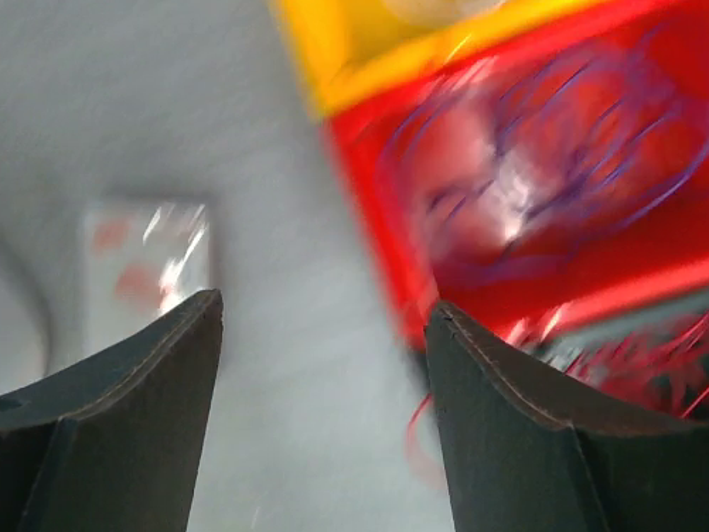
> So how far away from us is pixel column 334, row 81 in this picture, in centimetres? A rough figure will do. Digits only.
23
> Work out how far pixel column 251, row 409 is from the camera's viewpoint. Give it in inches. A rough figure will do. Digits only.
13
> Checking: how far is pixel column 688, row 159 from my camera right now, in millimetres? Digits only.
258
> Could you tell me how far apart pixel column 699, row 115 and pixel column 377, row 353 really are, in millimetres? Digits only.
198
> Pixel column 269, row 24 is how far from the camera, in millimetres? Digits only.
289
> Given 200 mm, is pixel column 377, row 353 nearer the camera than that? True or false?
false
